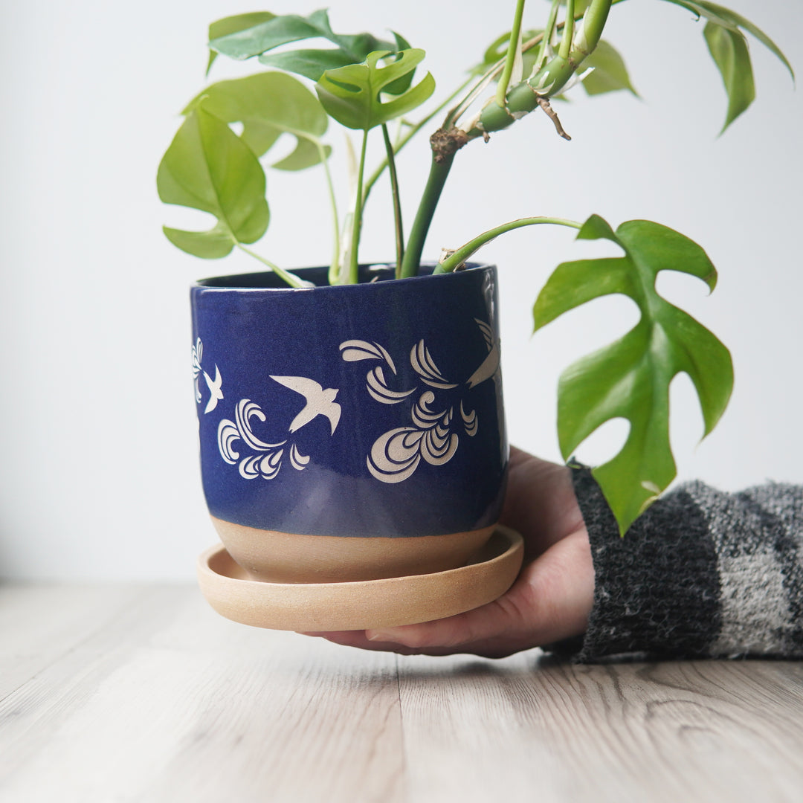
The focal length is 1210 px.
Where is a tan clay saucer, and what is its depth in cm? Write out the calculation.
Position in the image: (361, 593)
Opposite edges: (210, 603), (513, 579)
Span in pixels = sqrt((513 - 210)^2 + (603 - 579)^2) = 304 px
True span ≈ 12.5 cm
Distance = focal length * true span / span in pixels = 1210 * 12.5 / 304 = 49.8 cm
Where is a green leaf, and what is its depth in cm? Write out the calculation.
Position in the image: (634, 360)
Opposite edges: (627, 529), (634, 220)
Span in pixels = sqrt((634 - 627)^2 + (529 - 220)^2) = 309 px
True span ≈ 12.0 cm
Distance = focal length * true span / span in pixels = 1210 * 12.0 / 309 = 47.0 cm
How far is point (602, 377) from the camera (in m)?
0.47
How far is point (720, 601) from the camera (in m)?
0.54
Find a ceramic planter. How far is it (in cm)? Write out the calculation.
Position in the image: (350, 421)
Opposite edges: (191, 294), (490, 534)
Span in pixels = sqrt((490 - 191)^2 + (534 - 294)^2) = 383 px
True span ≈ 15.6 cm
Distance = focal length * true span / span in pixels = 1210 * 15.6 / 383 = 49.3 cm
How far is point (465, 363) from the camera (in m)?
0.50
